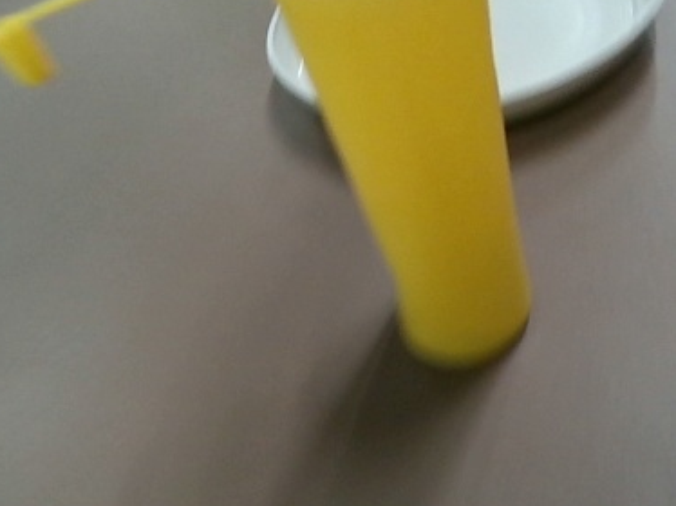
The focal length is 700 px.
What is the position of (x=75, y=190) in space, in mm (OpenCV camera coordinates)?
(-120, -28, 339)

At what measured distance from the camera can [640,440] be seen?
0.187 metres

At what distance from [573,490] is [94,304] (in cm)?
19.2

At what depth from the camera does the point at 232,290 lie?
0.269 meters

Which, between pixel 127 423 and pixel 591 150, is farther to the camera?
pixel 591 150

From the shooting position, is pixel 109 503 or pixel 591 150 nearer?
pixel 109 503

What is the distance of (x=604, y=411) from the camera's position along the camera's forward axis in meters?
0.196

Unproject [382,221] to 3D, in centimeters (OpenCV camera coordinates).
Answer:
(1.2, -0.8, 19.0)

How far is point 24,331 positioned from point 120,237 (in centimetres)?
5.4

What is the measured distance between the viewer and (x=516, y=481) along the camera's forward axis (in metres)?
0.188

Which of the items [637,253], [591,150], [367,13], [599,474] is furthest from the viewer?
[591,150]

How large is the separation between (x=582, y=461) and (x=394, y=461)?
0.178 ft

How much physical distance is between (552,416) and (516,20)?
0.706ft

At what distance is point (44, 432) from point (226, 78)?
206 millimetres

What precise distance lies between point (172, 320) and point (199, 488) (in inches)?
2.88

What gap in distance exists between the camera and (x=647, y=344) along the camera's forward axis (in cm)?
20.8

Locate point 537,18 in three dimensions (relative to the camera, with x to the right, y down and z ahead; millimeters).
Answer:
(96, -112, 335)

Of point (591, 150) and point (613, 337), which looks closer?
point (613, 337)

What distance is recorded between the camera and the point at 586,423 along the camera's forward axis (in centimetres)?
19.5

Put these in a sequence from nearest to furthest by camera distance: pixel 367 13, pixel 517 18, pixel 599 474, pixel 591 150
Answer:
pixel 367 13 < pixel 599 474 < pixel 591 150 < pixel 517 18

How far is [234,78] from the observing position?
375mm

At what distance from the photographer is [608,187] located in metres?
0.258

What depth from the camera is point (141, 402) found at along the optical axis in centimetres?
24.1
